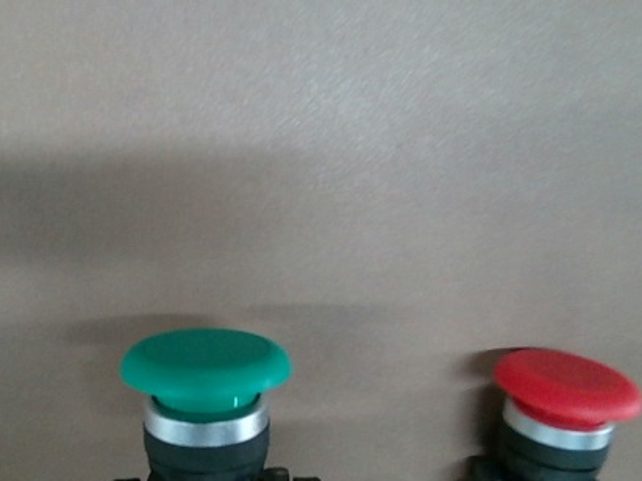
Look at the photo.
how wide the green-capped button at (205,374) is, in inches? 1.4 inches.
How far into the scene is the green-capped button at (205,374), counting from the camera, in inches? 5.0 inches.
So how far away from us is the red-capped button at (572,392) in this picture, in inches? 6.3 inches.
